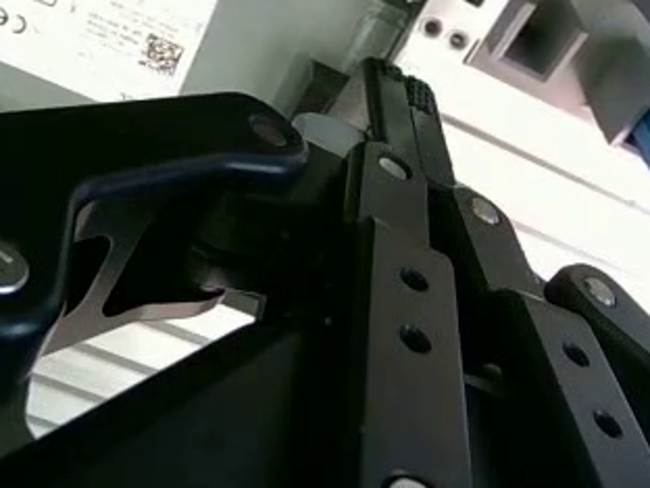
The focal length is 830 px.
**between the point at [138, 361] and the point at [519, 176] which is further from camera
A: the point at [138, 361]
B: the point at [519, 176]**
A

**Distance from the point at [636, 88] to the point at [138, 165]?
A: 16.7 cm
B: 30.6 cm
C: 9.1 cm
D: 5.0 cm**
B

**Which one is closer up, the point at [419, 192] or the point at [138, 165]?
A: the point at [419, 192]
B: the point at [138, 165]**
B

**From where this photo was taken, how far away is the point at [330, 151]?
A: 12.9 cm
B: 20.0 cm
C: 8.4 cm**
A

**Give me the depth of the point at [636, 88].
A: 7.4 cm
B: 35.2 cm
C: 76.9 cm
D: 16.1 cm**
B

